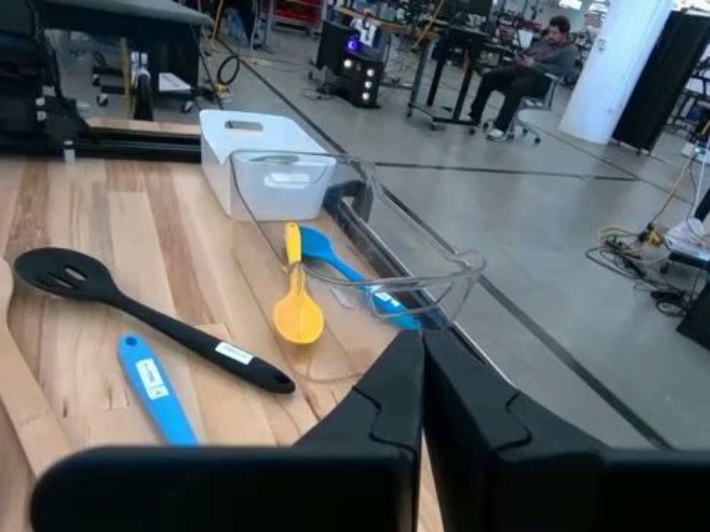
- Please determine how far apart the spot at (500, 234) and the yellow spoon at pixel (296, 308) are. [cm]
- around 277.5 centimeters
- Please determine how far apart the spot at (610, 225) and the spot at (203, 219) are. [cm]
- around 376.9 centimeters
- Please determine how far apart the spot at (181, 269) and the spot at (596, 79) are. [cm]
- around 584.5 centimeters
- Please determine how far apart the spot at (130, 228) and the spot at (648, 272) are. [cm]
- around 326.1 centimeters
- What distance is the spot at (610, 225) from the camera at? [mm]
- around 3656 millimeters
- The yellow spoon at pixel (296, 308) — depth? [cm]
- around 44.7 centimeters
